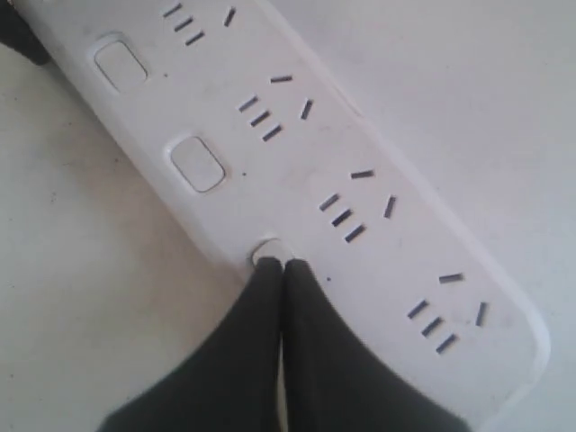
Query: What's the z-distance of the switches near (199, 165) from the camera?
Result: Approximately 0.141 meters.
Query: Guess how far the spot at pixel (346, 408) is from the lens.
Result: Approximately 0.065 meters.
Query: From where this photo was taken, how far away is the spot at pixel (554, 275)?
Result: Approximately 0.165 meters.
Query: Which is farther from the spot the photo was taken from, the spot at pixel (556, 51) or the spot at pixel (282, 247)?
Result: The spot at pixel (556, 51).
Query: Depth estimate for the spot at pixel (355, 193), please.
Result: Approximately 0.140 meters.
Query: For this image, determine the depth of the spot at pixel (57, 381).
Result: Approximately 0.151 meters.
Query: The spot at pixel (445, 103) — depth?
Result: Approximately 0.182 meters.
Query: Checking: how far is the spot at pixel (556, 51) from the switches near (199, 165)?
Result: Approximately 0.159 meters.
